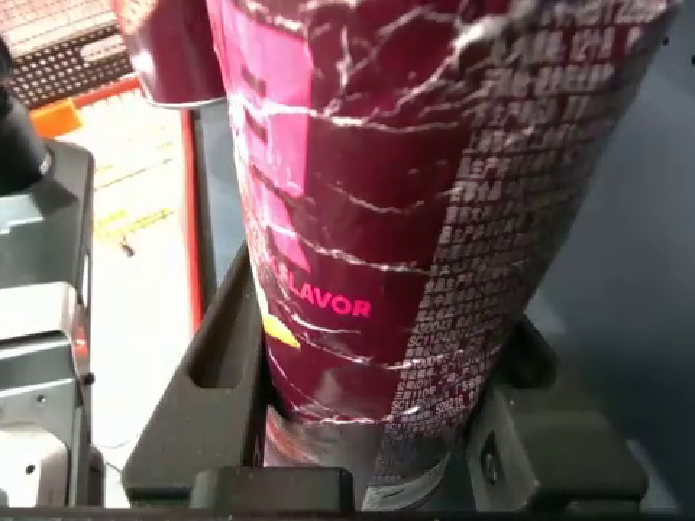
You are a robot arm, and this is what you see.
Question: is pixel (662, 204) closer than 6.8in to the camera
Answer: No.

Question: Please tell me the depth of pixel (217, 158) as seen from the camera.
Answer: It's 277mm away.

